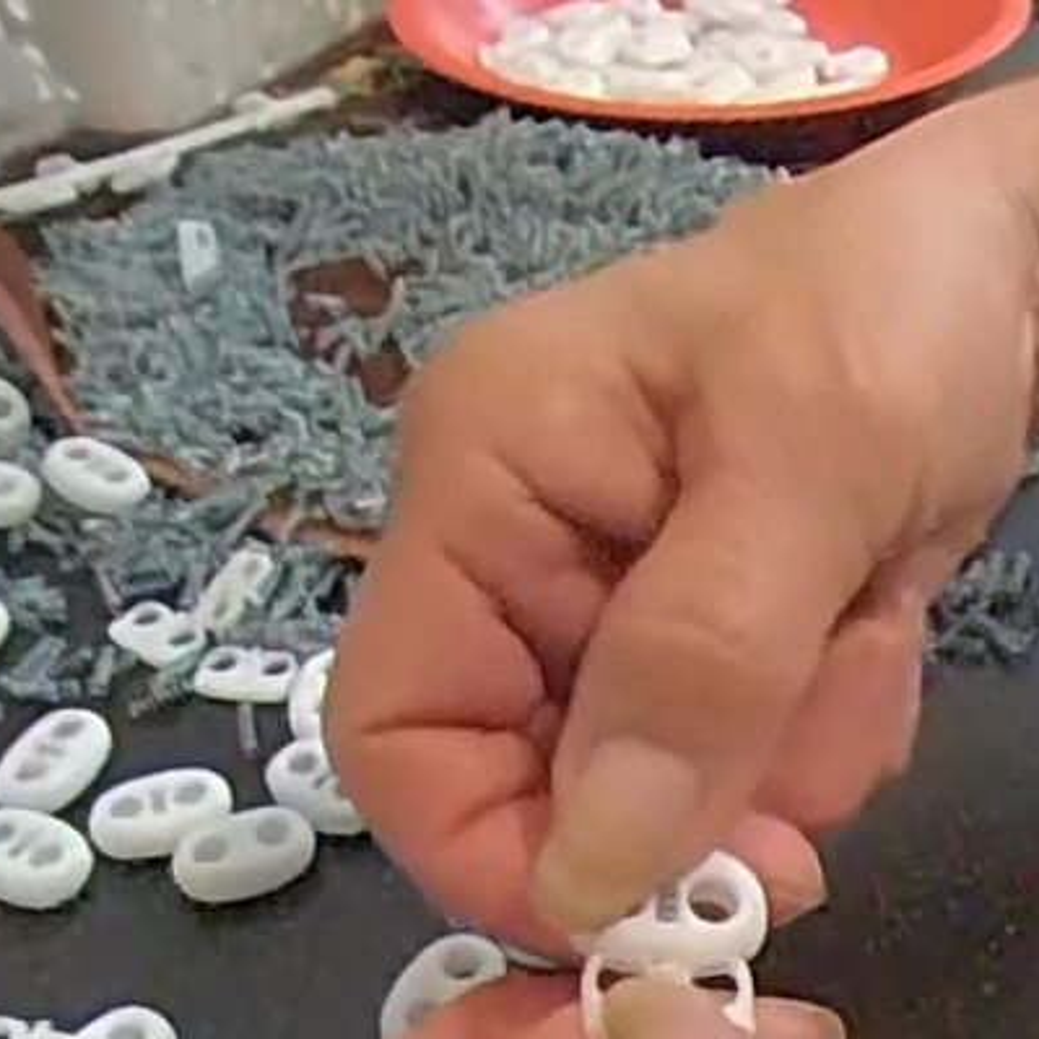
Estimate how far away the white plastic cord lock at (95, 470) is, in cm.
34.6
